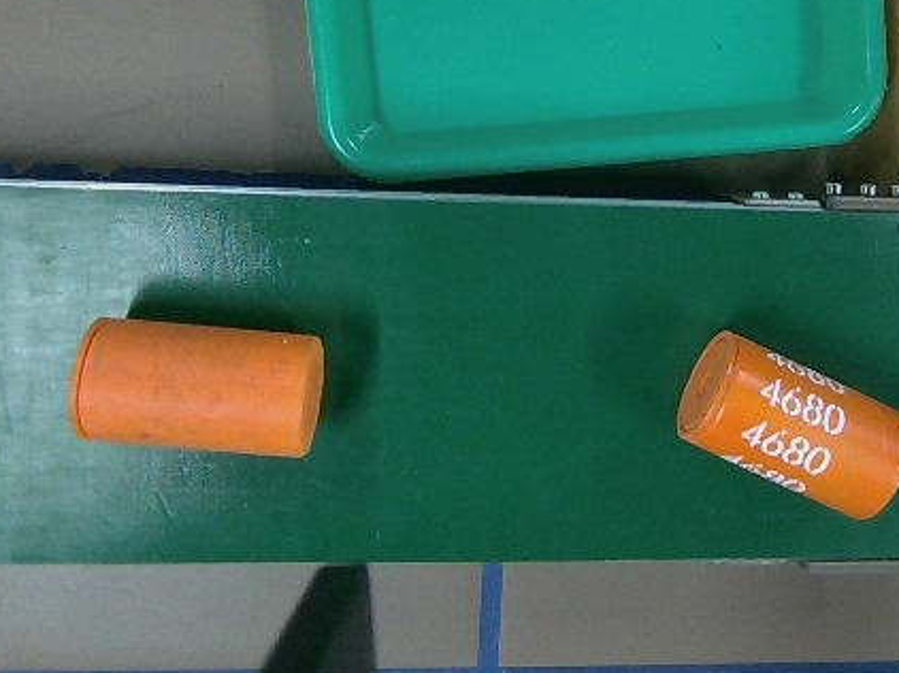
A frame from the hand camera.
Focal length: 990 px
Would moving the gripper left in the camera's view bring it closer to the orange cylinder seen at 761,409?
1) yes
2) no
2
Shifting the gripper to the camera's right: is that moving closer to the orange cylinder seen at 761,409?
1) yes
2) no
1
